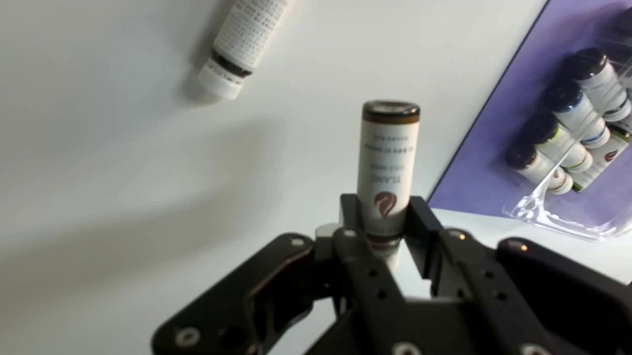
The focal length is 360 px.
Q1. Could you tell me the width of the small white-labelled bottle? Report lengths in mm. Tell me briefly.
A1. About 23 millimetres, judging by the image.

Q2. What size is the small white-labelled bottle along its longest edge? Report lengths in mm. Tell me briefly.
A2. About 65 millimetres.

Q3. Estimate how far from the lens the small white-labelled bottle is. Report lengths in mm. Tell me briefly.
A3. The small white-labelled bottle sits about 147 millimetres away.

